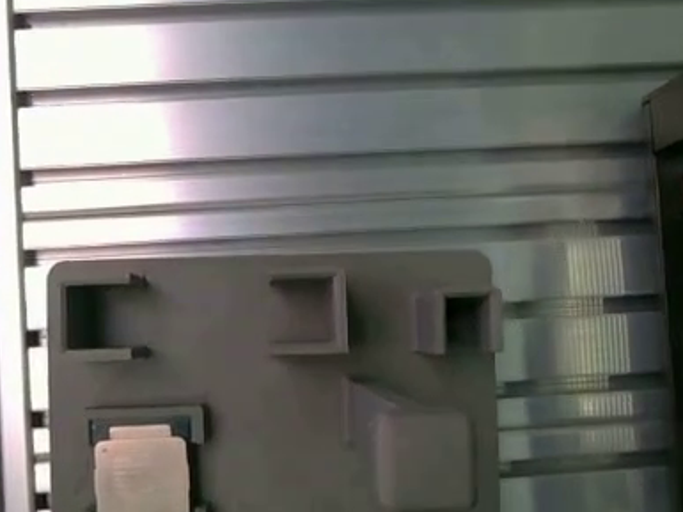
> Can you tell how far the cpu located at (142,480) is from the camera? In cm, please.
31.2 centimetres.
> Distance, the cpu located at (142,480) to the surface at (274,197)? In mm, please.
I get 151 millimetres.
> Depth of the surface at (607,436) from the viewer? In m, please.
I'd say 0.363 metres.
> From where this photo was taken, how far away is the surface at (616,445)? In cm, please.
Looks like 36.4 centimetres.
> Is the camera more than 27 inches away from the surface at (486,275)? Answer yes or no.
No.
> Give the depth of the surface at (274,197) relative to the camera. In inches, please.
Around 13.9 inches.
